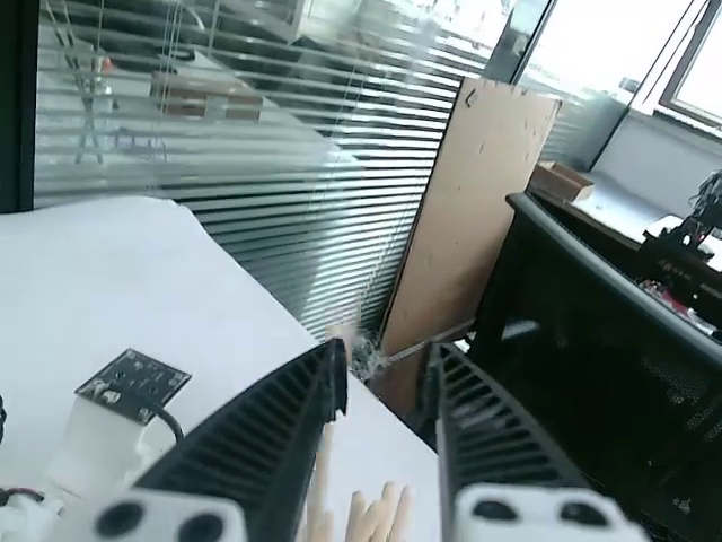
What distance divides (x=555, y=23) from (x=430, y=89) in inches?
17.07

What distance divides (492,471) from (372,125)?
3.140 ft

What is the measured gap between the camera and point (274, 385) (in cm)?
11.2

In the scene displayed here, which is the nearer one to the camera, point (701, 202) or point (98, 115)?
point (98, 115)

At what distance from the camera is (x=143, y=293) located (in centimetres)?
51.2

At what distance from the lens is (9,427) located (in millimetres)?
353

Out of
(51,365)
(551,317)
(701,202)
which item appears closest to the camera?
(51,365)

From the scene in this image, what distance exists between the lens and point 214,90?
2.396 feet

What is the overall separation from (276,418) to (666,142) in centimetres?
205.1

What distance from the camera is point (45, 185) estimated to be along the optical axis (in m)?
0.63

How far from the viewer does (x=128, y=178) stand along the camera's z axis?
70.9 centimetres

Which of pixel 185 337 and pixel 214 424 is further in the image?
pixel 185 337

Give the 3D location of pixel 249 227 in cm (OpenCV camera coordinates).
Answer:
(-21.9, -7.8, 90.7)

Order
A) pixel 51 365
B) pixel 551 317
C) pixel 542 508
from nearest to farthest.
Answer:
pixel 542 508 → pixel 51 365 → pixel 551 317

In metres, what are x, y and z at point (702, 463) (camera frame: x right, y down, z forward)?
(0.329, 0.192, 0.507)

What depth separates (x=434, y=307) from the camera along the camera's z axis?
4.437 ft

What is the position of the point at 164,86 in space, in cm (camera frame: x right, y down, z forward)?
(-27.7, -24.5, 67.8)

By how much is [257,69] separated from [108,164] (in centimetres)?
25.3

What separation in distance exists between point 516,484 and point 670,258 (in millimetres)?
1134

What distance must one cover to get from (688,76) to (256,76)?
5.758 ft

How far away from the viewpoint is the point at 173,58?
2.192 feet

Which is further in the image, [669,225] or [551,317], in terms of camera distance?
[669,225]

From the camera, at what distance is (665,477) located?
1.806 ft
